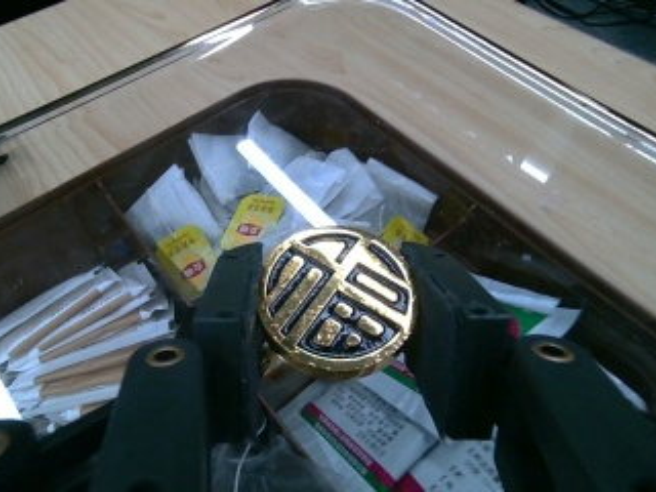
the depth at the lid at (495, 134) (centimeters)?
30.1 cm from the camera.
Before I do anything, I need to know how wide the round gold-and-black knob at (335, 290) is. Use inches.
1.1 in
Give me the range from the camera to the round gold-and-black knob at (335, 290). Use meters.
It's roughly 0.087 m from the lens.
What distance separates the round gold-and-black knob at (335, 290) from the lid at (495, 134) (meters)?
0.264 m or so.
